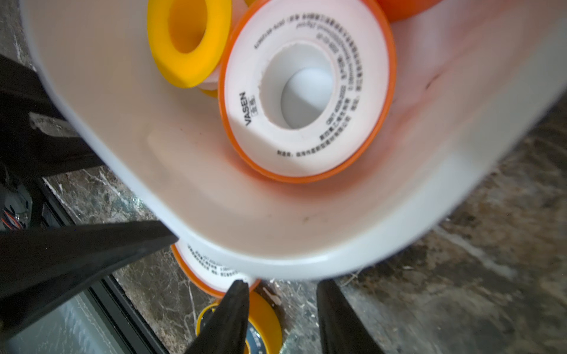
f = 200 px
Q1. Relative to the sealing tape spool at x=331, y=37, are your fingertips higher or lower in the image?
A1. lower

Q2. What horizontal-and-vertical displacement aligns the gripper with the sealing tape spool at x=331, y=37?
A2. right by 1.7 centimetres, then up by 9.8 centimetres

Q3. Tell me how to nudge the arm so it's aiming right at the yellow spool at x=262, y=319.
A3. left by 1.2 centimetres, then down by 3.7 centimetres

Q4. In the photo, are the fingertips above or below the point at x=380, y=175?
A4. below

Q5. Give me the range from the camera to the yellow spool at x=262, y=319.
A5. 11.9 centimetres

